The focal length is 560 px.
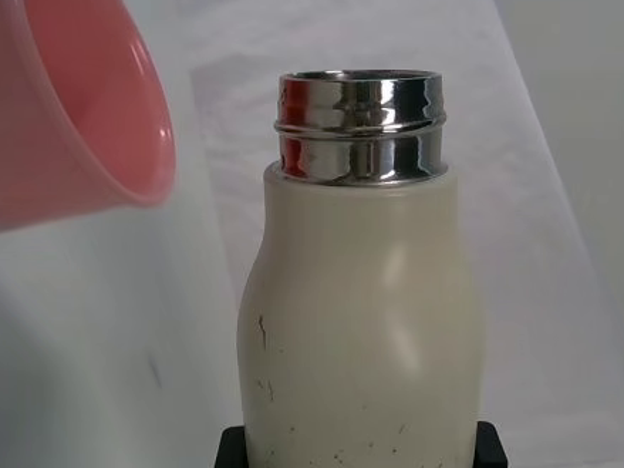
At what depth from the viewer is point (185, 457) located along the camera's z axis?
29.8 cm

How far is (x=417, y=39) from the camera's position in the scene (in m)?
0.565

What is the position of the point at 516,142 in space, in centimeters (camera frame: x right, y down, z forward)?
(19.1, -8.5, 51.9)

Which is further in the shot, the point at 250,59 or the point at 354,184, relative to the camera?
the point at 250,59

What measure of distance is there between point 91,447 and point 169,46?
37.2cm

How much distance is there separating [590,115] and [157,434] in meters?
0.704

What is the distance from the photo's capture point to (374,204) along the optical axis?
11.9cm

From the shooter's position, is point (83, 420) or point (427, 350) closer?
point (427, 350)

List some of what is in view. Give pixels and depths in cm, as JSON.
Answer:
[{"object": "thermos", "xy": [357, 337], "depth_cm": 12.4}]

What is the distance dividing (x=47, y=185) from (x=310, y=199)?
0.187 feet

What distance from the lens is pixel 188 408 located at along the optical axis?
319 millimetres

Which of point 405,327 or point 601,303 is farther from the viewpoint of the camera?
point 601,303

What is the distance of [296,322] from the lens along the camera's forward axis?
128 millimetres

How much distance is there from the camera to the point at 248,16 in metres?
0.606

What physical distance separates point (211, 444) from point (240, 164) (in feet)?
0.996

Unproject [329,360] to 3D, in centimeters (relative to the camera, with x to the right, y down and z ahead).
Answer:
(0.4, 2.9, 12.6)

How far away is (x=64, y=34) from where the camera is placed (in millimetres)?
157

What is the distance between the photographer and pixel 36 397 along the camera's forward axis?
201mm
